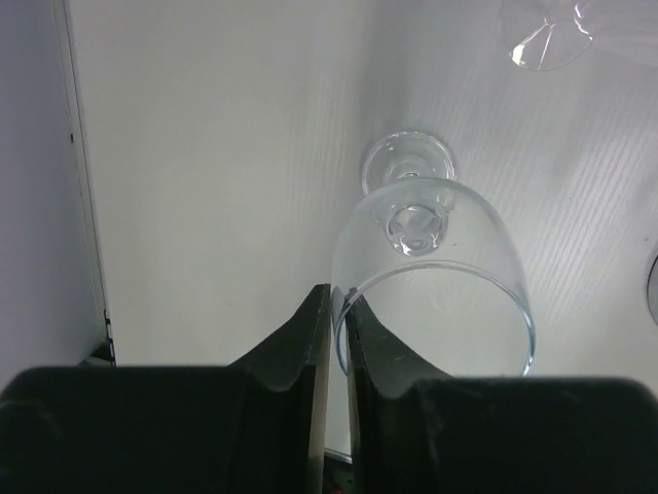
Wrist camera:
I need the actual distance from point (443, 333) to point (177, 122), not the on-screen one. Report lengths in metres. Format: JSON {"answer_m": 0.285}
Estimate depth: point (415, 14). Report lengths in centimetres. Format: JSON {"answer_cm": 25.7}
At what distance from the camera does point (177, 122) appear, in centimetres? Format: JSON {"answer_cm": 32.7}
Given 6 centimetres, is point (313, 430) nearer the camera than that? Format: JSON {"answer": false}
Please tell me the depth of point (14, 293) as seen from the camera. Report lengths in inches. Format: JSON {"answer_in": 15.4}
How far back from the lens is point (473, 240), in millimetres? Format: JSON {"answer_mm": 307}
